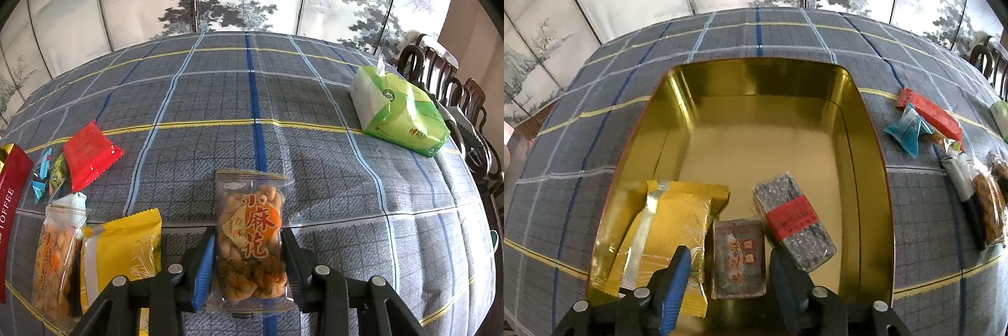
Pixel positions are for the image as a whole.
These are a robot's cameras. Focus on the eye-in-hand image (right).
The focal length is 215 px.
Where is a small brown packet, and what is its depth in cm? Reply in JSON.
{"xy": [738, 263], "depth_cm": 12.4}
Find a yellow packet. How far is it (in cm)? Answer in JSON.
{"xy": [669, 232], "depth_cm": 14.1}
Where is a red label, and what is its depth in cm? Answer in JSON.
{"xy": [790, 221], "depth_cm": 11.6}
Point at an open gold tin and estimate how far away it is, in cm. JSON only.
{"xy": [871, 169], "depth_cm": 12.4}
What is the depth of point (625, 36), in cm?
41.1
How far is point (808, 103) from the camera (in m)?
0.196
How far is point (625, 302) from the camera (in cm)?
6.8
